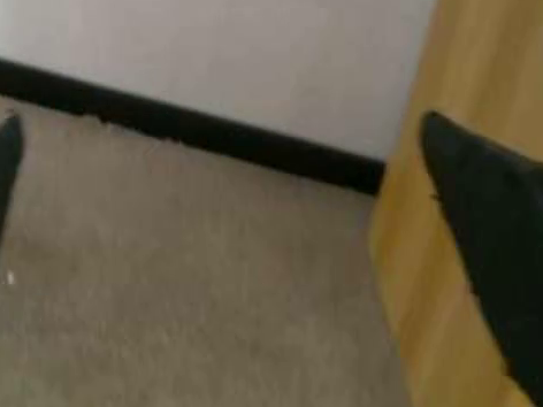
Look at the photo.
(1) Depth estimate for the spot at (423, 279), please. No need to be exact. Tell me briefly.
Solution: Its depth is about 65 cm.
(2) Say the depth of the spot at (112, 385). No need to be exact. Tell me briefly.
Solution: Its depth is about 54 cm.
(3) i need the depth for the spot at (350, 404)
No need to be exact. Tell me briefly.
Solution: The spot at (350, 404) sits about 61 cm away.
(4) what is distance of the spot at (400, 196) to the camera
No need to be exact. Tell me briefly.
Solution: That's 75 cm.
(5) Between the spot at (318, 316) and the spot at (373, 71), how much farther out is the latter? No need to be exact. Tell me briefly.
Solution: It's 19 cm deeper.
